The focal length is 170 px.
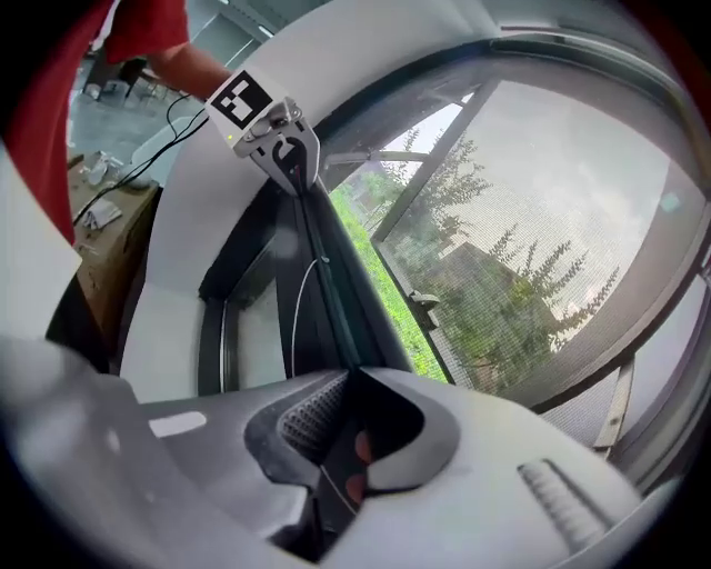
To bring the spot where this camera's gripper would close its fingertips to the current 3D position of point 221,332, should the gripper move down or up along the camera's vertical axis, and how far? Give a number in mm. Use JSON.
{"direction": "down", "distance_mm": 146}

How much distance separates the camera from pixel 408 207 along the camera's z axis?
53.8 cm

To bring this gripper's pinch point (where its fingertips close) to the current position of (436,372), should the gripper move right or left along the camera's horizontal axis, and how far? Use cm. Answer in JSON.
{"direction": "right", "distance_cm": 21.5}

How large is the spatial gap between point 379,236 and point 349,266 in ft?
1.74

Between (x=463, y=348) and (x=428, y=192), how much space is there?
46.4 cm

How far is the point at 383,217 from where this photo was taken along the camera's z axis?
1.919 feet

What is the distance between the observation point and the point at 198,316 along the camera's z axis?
1.843ft

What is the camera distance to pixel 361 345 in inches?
4.48

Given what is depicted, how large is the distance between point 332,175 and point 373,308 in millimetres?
454

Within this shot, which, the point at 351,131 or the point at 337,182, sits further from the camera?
the point at 337,182

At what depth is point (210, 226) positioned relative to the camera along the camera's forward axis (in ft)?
1.36

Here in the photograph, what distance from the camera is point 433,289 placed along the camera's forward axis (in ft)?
1.47

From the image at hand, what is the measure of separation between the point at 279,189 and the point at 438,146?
0.49 meters

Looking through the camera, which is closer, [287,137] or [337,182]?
[287,137]

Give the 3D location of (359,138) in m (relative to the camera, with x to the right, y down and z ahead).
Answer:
(0.015, -0.374, 0.352)

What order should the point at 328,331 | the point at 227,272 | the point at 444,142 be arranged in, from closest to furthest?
the point at 328,331, the point at 444,142, the point at 227,272

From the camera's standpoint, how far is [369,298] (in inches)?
4.77

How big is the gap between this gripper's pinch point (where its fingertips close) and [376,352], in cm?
2.3

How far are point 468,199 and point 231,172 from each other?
0.62 m

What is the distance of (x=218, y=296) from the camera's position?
2.085ft

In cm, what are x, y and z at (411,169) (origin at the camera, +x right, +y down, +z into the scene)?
(18.6, -37.1, 46.7)

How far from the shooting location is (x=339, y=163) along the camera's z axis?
40.0 centimetres

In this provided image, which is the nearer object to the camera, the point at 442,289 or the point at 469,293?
the point at 469,293

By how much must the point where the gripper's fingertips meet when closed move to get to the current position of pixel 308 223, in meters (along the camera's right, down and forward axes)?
(-0.043, -0.121, 0.072)

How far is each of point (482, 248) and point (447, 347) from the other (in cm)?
26.1

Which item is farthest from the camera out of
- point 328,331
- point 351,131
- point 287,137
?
point 351,131

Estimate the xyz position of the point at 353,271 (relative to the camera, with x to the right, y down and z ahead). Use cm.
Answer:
(0.0, -1.0, 13.2)
